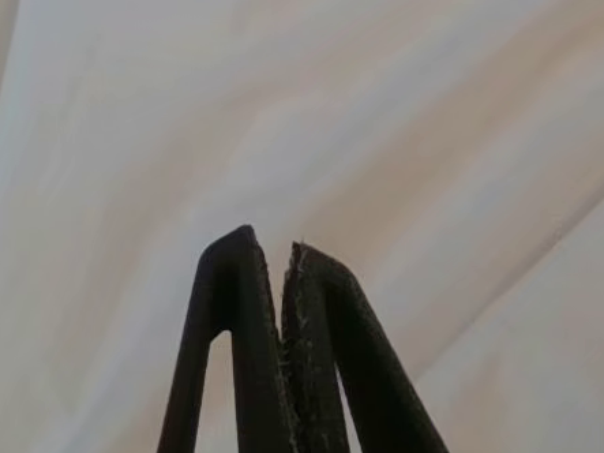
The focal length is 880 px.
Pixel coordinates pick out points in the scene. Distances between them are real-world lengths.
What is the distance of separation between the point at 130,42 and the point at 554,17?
13.9 cm

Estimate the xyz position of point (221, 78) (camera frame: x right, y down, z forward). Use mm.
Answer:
(-28, -49, 300)

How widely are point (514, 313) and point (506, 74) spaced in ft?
0.249

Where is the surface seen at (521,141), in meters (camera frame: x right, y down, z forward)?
(0.067, -0.026, 0.284)

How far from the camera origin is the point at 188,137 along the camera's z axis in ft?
0.967

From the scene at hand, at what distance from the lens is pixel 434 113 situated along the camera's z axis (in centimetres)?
28.8

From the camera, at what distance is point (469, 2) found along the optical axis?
302 mm

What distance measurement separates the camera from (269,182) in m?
0.287

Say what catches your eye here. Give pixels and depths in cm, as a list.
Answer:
- creased duvet (567, 157): 28.1 cm

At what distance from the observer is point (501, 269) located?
0.278m

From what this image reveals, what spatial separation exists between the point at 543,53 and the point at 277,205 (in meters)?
0.097

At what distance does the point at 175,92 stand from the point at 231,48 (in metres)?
0.024

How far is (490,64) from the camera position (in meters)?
0.294

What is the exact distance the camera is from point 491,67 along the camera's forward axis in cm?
29.3

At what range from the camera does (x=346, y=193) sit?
0.927 feet
